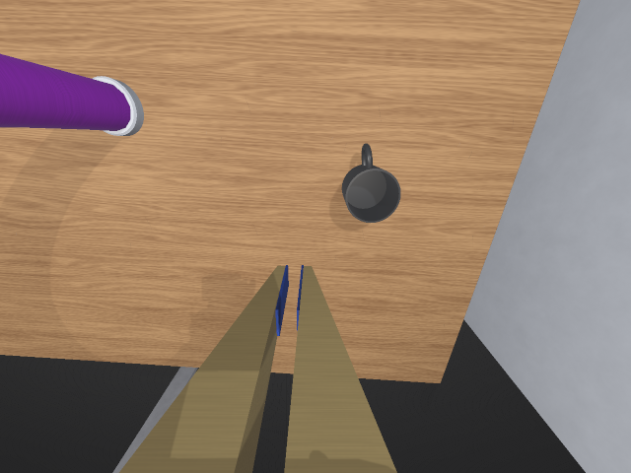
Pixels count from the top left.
Estimate depth: the mug at pixel (x=371, y=190). Use m.
Answer: 0.445 m.
What's the depth of the surface at (x=477, y=293) in this frame, in m?
Answer: 0.840 m.
Check if the surface at (x=385, y=366) is closer to camera than the surface at (x=528, y=21). Answer yes or no.
Answer: No.
depth check: the surface at (x=104, y=318) vs the surface at (x=500, y=246), which is farther
Answer: The surface at (x=500, y=246).
Which one is closer to the lens, the surface at (x=124, y=139) or the surface at (x=498, y=35), in this image?
Answer: The surface at (x=498, y=35).
What's the straight distance from the mug at pixel (x=371, y=190) over to the surface at (x=477, y=293), in m?
Answer: 0.690 m.
